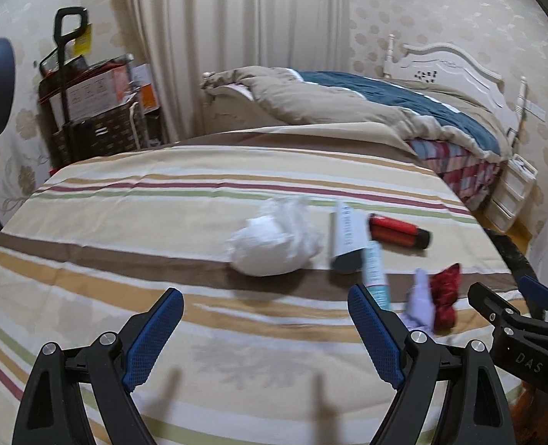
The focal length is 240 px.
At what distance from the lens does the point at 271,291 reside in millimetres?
176

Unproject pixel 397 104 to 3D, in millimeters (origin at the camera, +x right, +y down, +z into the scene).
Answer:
(383, -361, 589)

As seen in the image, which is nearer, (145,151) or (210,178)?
(210,178)

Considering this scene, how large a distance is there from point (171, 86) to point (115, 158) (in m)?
1.539

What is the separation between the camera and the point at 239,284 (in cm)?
17.9

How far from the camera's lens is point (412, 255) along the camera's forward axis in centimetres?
20.6

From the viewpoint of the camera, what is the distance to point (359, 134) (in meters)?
0.375

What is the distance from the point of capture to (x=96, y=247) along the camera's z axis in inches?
7.84

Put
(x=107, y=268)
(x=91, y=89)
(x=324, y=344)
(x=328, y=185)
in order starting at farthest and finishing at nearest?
(x=91, y=89) > (x=328, y=185) > (x=107, y=268) > (x=324, y=344)

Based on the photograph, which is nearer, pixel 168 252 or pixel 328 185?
pixel 168 252

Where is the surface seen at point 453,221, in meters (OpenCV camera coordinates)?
(0.242, -0.003, 0.249)

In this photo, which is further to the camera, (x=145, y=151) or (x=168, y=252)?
(x=145, y=151)

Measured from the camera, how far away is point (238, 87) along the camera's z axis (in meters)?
0.895

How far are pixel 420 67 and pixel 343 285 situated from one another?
2601mm

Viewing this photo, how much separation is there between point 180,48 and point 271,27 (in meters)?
0.785

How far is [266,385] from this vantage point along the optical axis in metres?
0.121

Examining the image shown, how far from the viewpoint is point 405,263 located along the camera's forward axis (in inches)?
7.82

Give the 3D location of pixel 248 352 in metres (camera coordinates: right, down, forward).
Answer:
(-0.016, 0.085, 0.138)

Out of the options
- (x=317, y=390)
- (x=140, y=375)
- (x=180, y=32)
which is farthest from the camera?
(x=180, y=32)

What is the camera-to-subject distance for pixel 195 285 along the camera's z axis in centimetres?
17.6

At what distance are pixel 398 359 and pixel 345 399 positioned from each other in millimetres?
80

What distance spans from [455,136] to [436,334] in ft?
2.478

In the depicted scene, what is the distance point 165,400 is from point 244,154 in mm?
328
